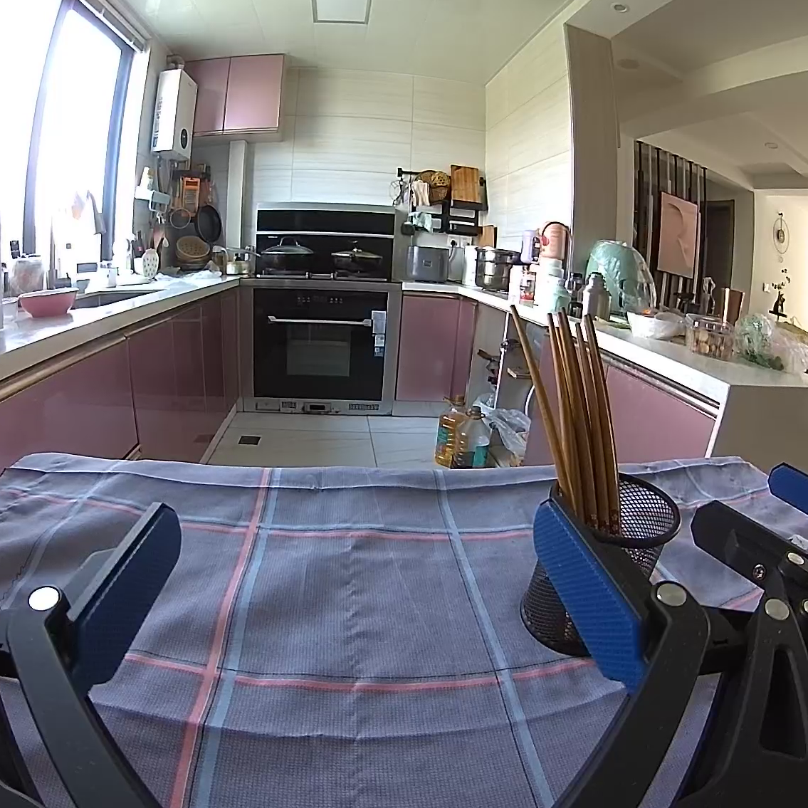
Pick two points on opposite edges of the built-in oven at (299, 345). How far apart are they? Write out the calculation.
Real size ≈ 83.8 cm
Edges: (245, 344), (395, 349)
Size in the image = √((395 − 245)² + (349 − 344)²) = 150 px
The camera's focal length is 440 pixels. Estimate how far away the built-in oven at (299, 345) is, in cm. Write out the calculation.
Distance = focal length × real size / size in the image = 440 × 83.8 / 150 = 245.8 cm
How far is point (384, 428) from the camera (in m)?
2.376
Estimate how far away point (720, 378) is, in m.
0.600
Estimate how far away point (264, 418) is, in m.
2.416
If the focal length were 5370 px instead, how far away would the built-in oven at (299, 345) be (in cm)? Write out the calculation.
Distance = focal length × real size / size in the image = 5370 × 83.8 / 150 = 3000.0 cm
